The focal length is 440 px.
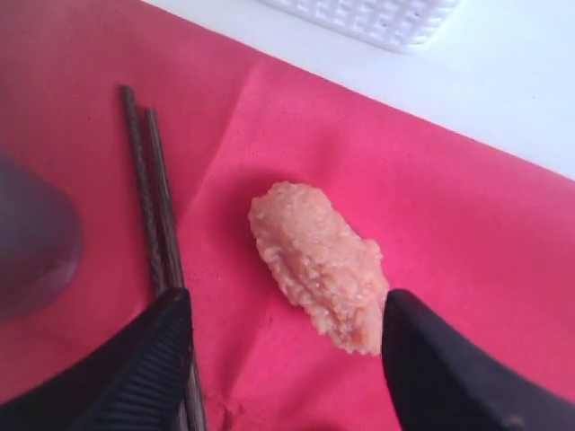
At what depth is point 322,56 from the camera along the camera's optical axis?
0.202 m

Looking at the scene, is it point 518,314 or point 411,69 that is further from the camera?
point 411,69

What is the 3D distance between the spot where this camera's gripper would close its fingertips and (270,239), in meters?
0.051

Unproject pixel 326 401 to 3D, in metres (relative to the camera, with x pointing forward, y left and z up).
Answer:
(0.172, -0.016, -0.079)

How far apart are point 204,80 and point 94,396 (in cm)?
14.9

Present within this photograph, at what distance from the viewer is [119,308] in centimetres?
17.6

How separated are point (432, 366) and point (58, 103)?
0.179m

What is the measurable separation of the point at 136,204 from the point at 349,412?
0.118m

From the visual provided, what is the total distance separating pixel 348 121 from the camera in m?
0.191

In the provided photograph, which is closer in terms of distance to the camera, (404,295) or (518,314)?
(404,295)

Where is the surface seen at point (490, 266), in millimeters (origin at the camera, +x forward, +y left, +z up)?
(182, -84, -28)

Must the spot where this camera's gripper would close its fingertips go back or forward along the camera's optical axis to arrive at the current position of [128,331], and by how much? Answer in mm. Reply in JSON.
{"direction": "back", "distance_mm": 29}

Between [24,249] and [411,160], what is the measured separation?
145 millimetres

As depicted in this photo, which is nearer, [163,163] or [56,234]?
[56,234]

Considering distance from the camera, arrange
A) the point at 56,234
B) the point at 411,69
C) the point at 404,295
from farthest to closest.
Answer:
the point at 411,69, the point at 56,234, the point at 404,295

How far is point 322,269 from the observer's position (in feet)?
0.527

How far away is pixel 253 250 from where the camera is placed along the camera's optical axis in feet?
0.595

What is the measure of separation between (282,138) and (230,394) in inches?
4.10

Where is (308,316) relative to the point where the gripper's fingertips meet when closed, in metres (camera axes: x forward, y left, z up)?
(0.057, -0.008, -0.014)

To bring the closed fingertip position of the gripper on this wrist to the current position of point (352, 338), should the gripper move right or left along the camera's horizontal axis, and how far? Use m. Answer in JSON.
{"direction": "right", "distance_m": 0.022}

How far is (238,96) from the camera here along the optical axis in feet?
0.628

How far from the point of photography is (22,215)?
0.125m

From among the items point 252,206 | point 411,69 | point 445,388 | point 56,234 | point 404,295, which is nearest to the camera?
point 445,388

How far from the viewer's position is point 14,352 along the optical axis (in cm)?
17.2

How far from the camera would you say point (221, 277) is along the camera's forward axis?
0.588 ft

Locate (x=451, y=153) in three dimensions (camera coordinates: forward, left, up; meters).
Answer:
(0.190, -0.071, 0.019)
